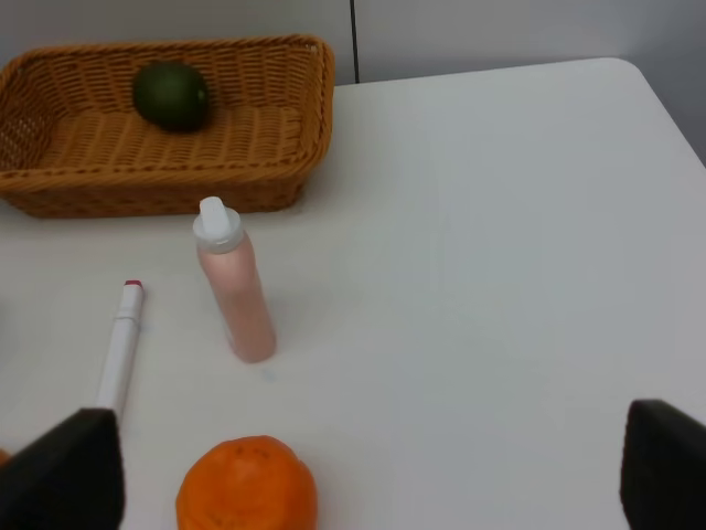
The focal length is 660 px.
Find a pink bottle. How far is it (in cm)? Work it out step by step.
Pixel: (237, 287)
Edges: (211, 287), (257, 271)
Size in the image = √((257 − 211)² + (287 − 271)²) = 49 px
Real size ≈ 2.8 cm
Distance = focal length × real size ÷ size in the image = 660 × 2.8 ÷ 49 = 37.7 cm
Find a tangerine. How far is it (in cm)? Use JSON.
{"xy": [248, 486], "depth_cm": 33.8}
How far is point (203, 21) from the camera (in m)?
0.666
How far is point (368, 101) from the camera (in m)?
0.653
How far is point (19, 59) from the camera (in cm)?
61.6
